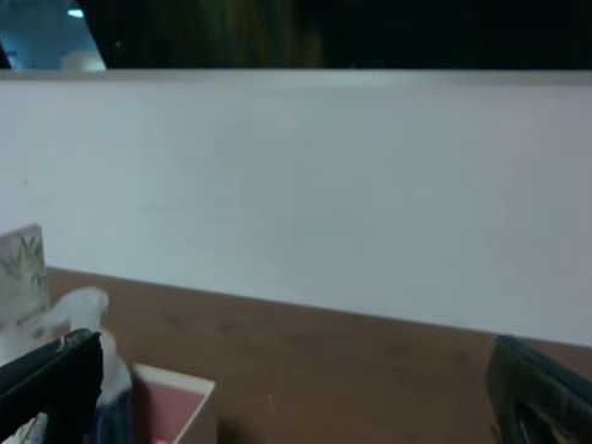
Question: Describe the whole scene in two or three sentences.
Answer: A brown wood-look surface runs along the lower part of the view, with a plain white panel standing behind it and a dark area above the panel. At the lower left there is a group of items, including a white bottle-like object with a spray-style top and an open box with a pinkish inside. Dark gripper fingers show at the lower left and lower right edges.

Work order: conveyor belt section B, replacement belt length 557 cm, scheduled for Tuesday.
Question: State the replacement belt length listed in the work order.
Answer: The replacement belt length is 557 cm.

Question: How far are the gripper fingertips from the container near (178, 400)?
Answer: Around 28.4 cm, I'd say.

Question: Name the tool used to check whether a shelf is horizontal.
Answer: A spirit level

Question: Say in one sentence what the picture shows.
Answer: The picture shows a brown surface in front of a white panel, with a few items clustered at the lower left between dark gripper fingers.

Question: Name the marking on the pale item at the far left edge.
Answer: A green leaf-like design

